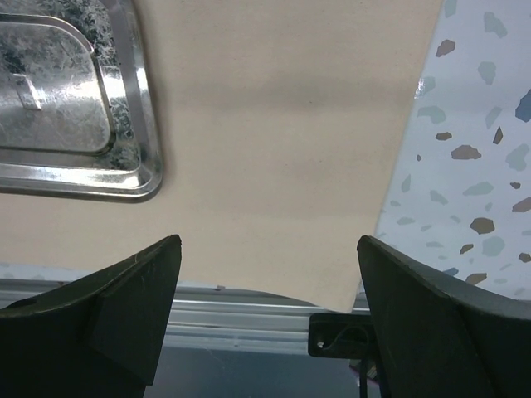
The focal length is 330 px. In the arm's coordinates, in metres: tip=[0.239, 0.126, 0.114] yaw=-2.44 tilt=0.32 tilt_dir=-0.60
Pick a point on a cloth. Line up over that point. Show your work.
Cloth: at (282, 124)
Where the gripper would land: (283, 151)
Offset right in the picture ≈ -0.001 m
Offset up in the picture ≈ 0.020 m
Picture right, in the arm's axes = (cos(yaw), sin(yaw)) = (cos(-2.44), sin(-2.44)) = (-0.764, -0.645)
Picture up, in the arm's axes = (-sin(yaw), cos(yaw)) = (0.645, -0.764)
Move = offset right × picture right + offset up × picture up = -0.001 × (-0.764, -0.645) + 0.020 × (0.645, -0.764) = (0.014, -0.015) m
Target = tip + move = (0.239, 0.126) + (0.014, -0.015) = (0.253, 0.111) m
Distance to move = √(0.014² + (-0.015)²) = 0.021 m
Lined up already (within 0.02 m)? 0.021 ≥ 0.02, so no
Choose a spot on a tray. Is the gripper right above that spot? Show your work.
Tray: at (145, 133)
Where the gripper would land: (283, 151)
Offset right in the picture ≈ -0.100 m
Offset up in the picture ≈ 0.011 m
Picture right, in the arm's axes = (cos(yaw), sin(yaw)) = (cos(-2.44), sin(-2.44)) = (-0.764, -0.645)
Picture up, in the arm's axes = (-sin(yaw), cos(yaw)) = (0.645, -0.764)
Move = offset right × picture right + offset up × picture up = -0.100 × (-0.764, -0.645) + 0.011 × (0.645, -0.764) = (0.083, 0.056) m
Target = tip + move = (0.239, 0.126) + (0.083, 0.056) = (0.322, 0.182) m
Distance to move = √(0.083² + 0.056²) = 0.100 m
Lined up (within 0.02 m)? 0.100 ≥ 0.02, so no
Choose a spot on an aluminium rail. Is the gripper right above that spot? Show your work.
Aluminium rail: at (241, 311)
Where the gripper would land: (283, 151)
Offset right in the picture ≈ -0.042 m
Offset up in the picture ≈ -0.194 m
Picture right, in the arm's axes = (cos(yaw), sin(yaw)) = (cos(-2.44), sin(-2.44)) = (-0.764, -0.645)
Picture up, in the arm's axes = (-sin(yaw), cos(yaw)) = (0.645, -0.764)
Move = offset right × picture right + offset up × picture up = -0.042 × (-0.764, -0.645) + (-0.194) × (0.645, -0.764) = (-0.093, 0.175) m
Target = tip + move = (0.239, 0.126) + (-0.093, 0.175) = (0.146, 0.301) m
Distance to move = √((-0.093)² + 0.175²) = 0.198 m
Lined up (within 0.02 m)? 0.198 ≥ 0.02, so no
